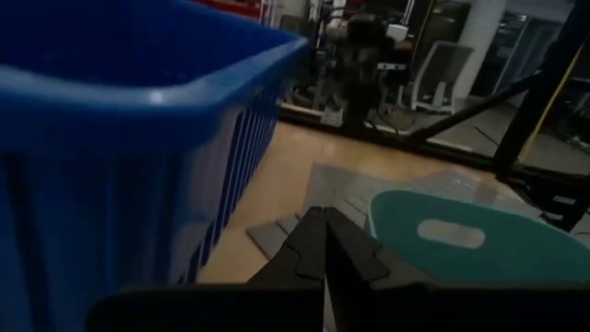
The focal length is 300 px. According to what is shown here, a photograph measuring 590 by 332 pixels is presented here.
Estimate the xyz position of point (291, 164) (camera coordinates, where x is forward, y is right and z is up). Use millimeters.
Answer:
(541, -10, 8)

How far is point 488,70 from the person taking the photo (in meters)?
4.925

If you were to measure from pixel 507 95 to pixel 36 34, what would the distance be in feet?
2.905

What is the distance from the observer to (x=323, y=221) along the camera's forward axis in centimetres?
9.0

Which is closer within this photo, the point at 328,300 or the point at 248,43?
the point at 328,300

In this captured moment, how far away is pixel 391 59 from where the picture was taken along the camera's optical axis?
1.744 feet

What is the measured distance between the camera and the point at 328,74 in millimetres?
578

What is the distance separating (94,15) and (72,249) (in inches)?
23.19

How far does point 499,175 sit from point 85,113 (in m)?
0.821

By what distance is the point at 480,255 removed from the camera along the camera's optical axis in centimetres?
26.0

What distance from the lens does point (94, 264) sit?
0.124 m

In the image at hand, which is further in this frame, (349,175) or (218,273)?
(349,175)

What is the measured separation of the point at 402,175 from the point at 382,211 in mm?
362

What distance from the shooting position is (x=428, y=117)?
10.715 ft

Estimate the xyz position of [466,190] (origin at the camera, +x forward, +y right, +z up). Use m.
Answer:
(0.589, 0.335, -0.043)

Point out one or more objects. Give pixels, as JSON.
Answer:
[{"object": "bin wall", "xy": [129, 138]}]

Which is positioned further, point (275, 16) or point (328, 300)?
point (275, 16)

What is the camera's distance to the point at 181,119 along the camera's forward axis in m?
0.088
